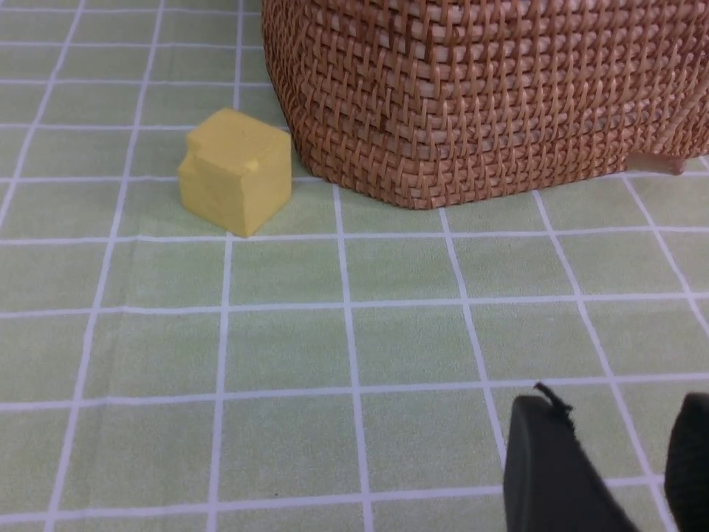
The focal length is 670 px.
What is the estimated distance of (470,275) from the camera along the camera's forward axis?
28.4 cm

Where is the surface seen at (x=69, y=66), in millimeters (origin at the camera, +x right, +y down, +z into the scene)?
(-156, -109, 369)

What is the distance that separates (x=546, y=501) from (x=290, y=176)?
235 mm

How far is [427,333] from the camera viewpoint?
0.855 ft

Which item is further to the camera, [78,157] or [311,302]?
[78,157]

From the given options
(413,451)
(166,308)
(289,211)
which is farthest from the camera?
(289,211)

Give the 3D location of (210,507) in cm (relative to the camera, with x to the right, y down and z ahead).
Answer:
(-4.5, 7.5, 20.8)

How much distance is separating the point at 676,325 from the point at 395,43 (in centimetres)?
15.9

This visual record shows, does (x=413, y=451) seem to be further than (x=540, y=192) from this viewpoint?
No

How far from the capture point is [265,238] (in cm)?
29.1

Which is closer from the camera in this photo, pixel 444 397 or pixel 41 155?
pixel 444 397

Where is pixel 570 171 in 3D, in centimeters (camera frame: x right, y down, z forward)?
(10.3, -4.5, 31.9)

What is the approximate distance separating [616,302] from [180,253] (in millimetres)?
184

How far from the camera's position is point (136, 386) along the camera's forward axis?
9.31 inches

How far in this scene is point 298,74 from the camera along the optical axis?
11.71 inches

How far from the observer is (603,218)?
0.314 metres

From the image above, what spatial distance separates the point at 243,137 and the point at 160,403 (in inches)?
4.49

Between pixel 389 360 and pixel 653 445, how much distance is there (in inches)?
3.82

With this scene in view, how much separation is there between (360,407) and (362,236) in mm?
87

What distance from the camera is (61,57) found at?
1.232ft

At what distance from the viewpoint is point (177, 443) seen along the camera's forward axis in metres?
0.222

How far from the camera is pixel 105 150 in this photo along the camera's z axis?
1.062 ft

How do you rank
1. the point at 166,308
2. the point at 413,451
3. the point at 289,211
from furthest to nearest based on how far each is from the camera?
the point at 289,211 > the point at 166,308 > the point at 413,451
